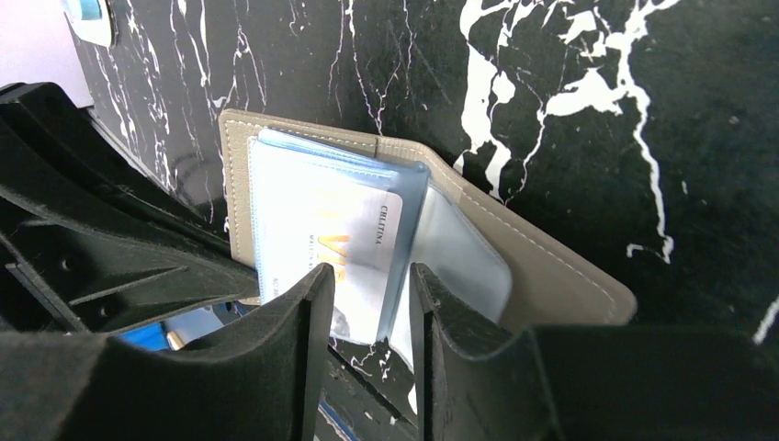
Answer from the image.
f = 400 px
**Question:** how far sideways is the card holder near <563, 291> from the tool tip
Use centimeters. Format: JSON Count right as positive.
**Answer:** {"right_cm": 6.2}

